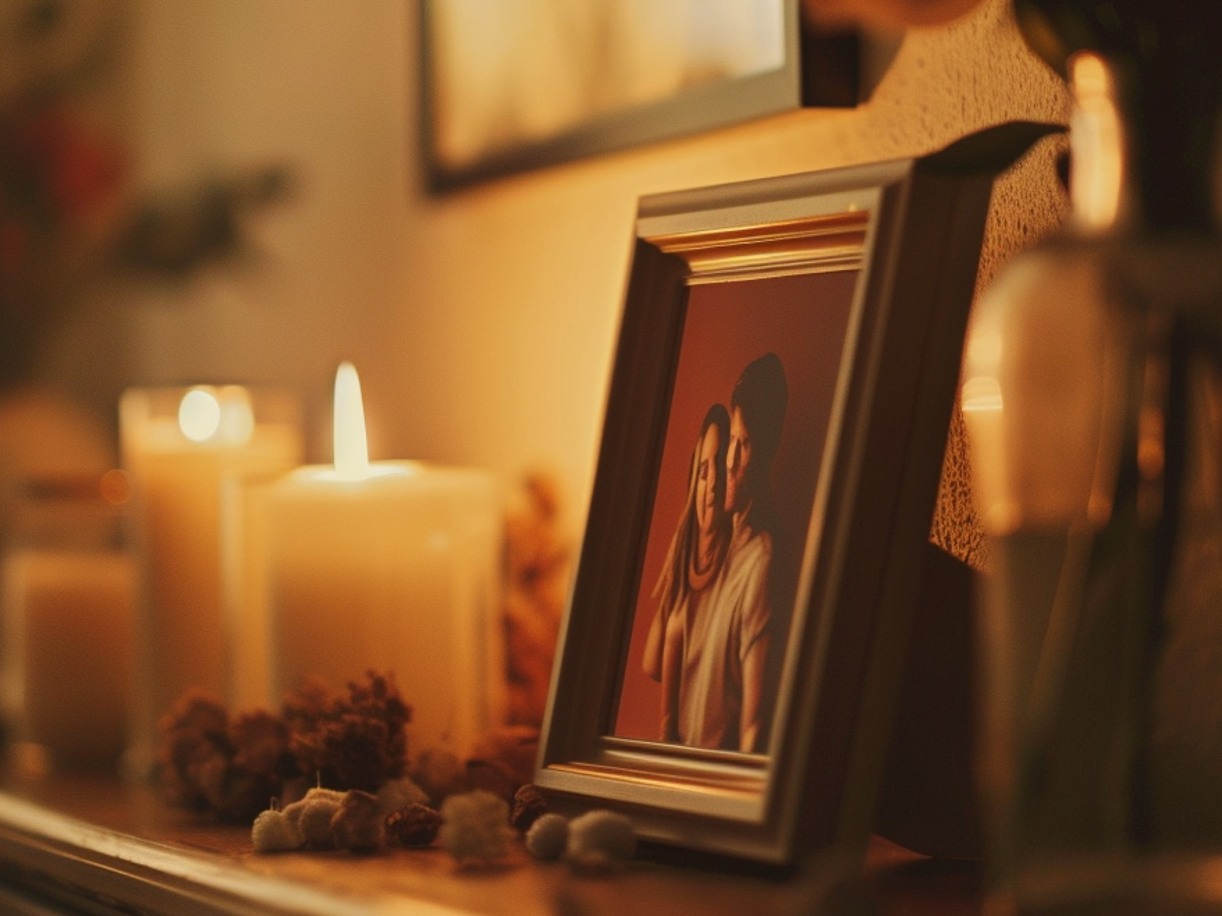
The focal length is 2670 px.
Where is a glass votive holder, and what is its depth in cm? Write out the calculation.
Position in the image: (189, 526)
Opposite edges: (145, 766), (213, 384)
Apparent span = √((213 - 145)² + (766 - 384)²) = 388 px
Actual span ≈ 15.8 cm
Distance from the camera = focal length · actual span / apparent span = 2670 · 15.8 / 388 = 108.7 cm
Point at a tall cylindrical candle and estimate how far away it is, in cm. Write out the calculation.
Position in the image: (377, 583)
Opposite edges: (288, 475), (496, 721)
Apparent span = √((496 - 288)² + (721 - 475)²) = 322 px
Actual span ≈ 11.5 cm
Distance from the camera = focal length · actual span / apparent span = 2670 · 11.5 / 322 = 95.4 cm
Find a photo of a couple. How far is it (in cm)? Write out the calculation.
Position in the image: (734, 508)
Opposite edges: (685, 744), (782, 277)
Apparent span = √((782 - 685)² + (744 - 277)²) = 477 px
Actual span ≈ 14.5 cm
Distance from the camera = focal length · actual span / apparent span = 2670 · 14.5 / 477 = 81.2 cm
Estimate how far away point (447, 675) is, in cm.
95.7
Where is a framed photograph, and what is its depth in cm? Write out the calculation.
Position in the image: (767, 501)
Opposite edges: (675, 841), (852, 171)
Apparent span = √((852 - 675)² + (841 - 171)²) = 693 px
Actual span ≈ 20.6 cm
Distance from the camera = focal length · actual span / apparent span = 2670 · 20.6 / 693 = 79.4 cm
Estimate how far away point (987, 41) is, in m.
0.88
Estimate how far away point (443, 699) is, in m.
0.95
